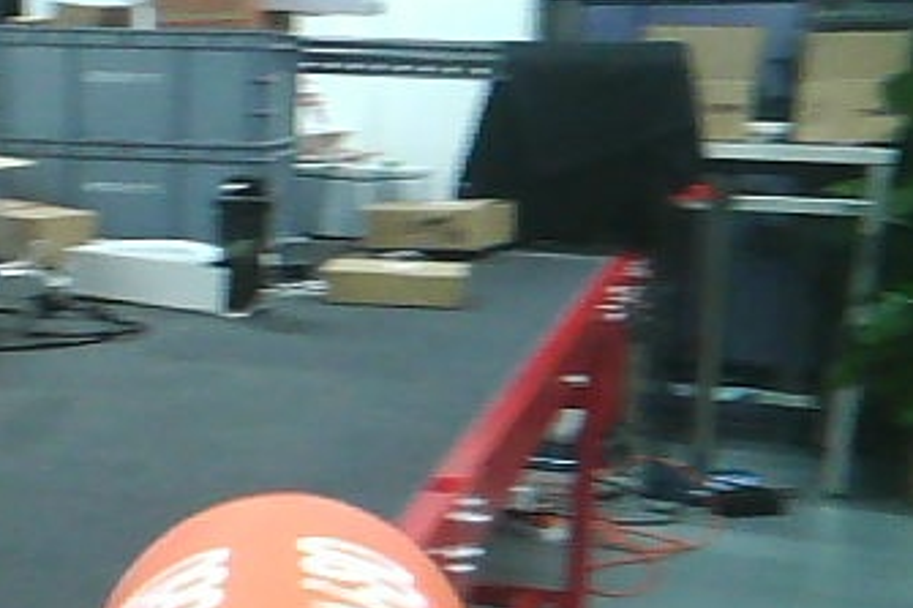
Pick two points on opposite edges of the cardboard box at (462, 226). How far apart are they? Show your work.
Actual size ≈ 32.2 cm
Edge pixels: (369, 226), (516, 226)
Apparent size = 516 − 369 = 147 px
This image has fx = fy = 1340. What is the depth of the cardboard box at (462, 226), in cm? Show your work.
Distance from the camera = focal length × actual size ÷ apparent size = 1340 × 32.2 ÷ 147 = 293.5 cm
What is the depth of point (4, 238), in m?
2.46
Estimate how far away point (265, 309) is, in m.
2.18
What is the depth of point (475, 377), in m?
1.73
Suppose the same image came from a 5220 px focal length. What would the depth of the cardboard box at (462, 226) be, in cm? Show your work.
Distance from the camera = focal length × actual size ÷ apparent size = 5220 × 32.2 ÷ 147 = 1143.4 cm
